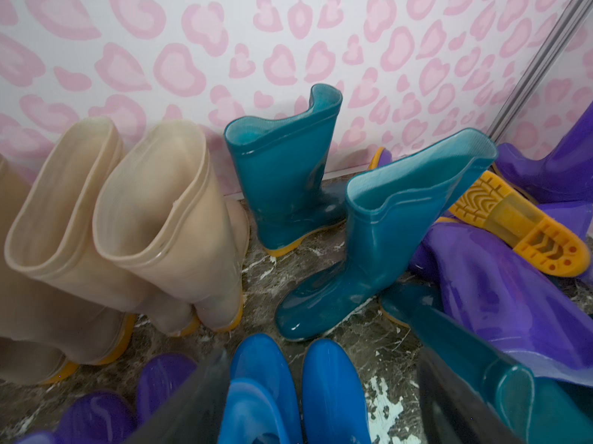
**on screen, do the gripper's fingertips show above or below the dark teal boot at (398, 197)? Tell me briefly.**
In the picture, the gripper's fingertips are below the dark teal boot at (398, 197).

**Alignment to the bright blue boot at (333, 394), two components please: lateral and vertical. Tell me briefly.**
1.6cm right and 24.4cm down.

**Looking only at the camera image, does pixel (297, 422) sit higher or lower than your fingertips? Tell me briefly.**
Pixel (297, 422) is lower in the camera image.

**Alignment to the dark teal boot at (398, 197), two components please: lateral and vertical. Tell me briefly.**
6.6cm right and 0.5cm up.

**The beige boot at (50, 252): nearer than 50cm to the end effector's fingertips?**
yep

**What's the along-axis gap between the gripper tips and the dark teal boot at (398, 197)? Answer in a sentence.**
That'd be 13.9cm.

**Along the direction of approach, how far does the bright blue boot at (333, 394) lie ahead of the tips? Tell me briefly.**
Something like 12.9cm.

